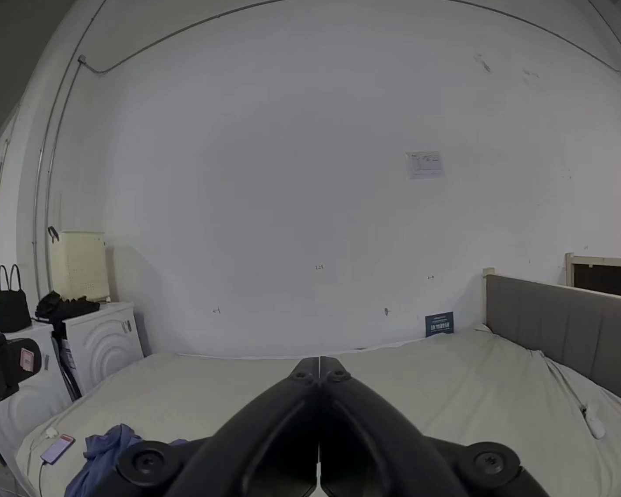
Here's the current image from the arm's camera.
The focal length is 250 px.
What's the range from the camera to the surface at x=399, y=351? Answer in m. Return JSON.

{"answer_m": 1.11}

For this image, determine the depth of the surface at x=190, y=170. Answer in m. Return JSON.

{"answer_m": 1.43}

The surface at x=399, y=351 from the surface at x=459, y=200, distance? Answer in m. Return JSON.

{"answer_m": 0.91}

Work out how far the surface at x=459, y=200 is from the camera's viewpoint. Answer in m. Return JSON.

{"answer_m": 1.24}

